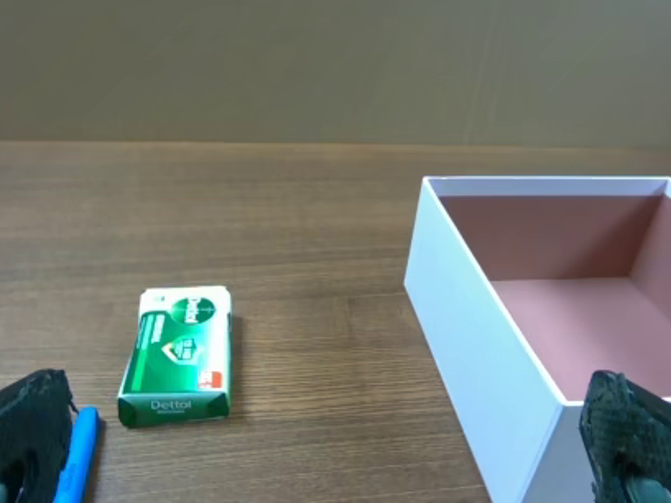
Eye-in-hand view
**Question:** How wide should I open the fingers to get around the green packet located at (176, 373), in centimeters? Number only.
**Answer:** 5.3

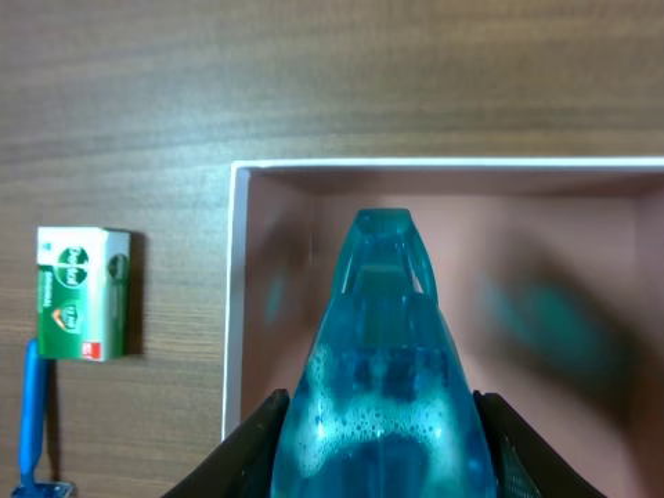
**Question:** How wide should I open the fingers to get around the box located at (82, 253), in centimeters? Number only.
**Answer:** 5.5

